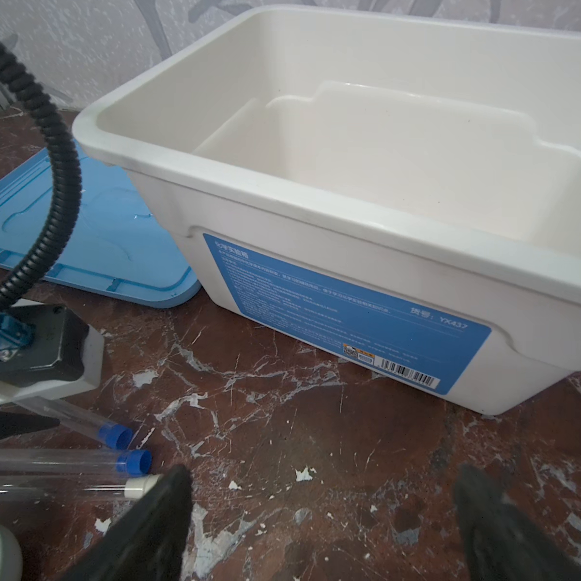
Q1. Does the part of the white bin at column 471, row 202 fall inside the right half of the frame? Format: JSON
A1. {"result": "yes"}

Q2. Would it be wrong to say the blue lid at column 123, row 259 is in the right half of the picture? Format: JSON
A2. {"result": "yes"}

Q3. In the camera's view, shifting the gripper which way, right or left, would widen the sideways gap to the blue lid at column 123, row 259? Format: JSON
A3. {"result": "right"}

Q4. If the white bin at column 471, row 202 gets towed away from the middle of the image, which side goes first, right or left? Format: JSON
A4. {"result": "right"}

